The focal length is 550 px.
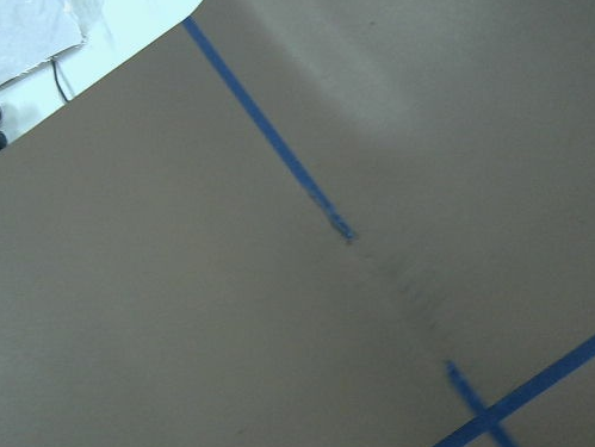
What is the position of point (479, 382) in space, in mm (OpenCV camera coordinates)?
(118, 103, 363)

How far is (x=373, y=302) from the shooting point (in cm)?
39.2

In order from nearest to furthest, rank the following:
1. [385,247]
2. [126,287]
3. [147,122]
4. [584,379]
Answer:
[584,379]
[385,247]
[126,287]
[147,122]

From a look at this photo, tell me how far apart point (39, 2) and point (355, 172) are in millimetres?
492

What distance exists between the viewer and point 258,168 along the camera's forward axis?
438 mm

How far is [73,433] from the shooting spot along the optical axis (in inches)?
16.34

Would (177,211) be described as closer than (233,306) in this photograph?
No

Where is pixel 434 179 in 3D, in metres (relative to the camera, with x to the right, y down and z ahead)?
(0.100, -0.032, 0.406)

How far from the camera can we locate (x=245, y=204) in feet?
1.419

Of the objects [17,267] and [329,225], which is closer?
[329,225]

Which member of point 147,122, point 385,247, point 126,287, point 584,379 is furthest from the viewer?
point 147,122

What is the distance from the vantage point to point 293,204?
1.390 feet

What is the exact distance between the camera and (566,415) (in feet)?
1.140

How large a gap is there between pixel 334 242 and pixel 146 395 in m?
0.180

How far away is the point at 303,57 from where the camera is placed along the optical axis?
1.497 ft

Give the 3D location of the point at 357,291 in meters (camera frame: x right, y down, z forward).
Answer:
(0.042, 0.048, 0.396)

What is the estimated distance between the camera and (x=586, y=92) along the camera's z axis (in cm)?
39.8

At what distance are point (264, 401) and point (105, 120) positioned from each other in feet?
0.901

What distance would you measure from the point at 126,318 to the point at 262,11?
28.1 centimetres

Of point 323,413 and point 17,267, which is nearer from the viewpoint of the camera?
point 323,413

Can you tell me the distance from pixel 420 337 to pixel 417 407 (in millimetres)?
45

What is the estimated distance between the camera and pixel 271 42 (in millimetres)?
467

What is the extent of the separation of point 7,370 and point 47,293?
0.067 metres
